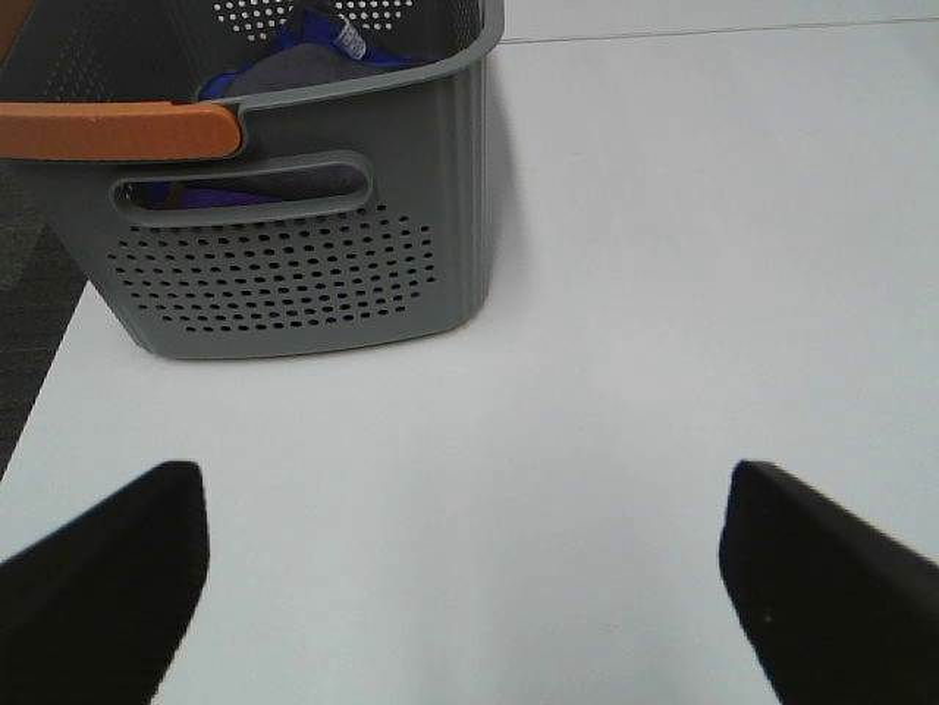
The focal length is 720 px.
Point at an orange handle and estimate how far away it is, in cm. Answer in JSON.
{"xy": [119, 132], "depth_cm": 29.5}
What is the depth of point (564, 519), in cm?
36.8
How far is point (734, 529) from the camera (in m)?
0.118
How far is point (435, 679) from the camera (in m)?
0.325
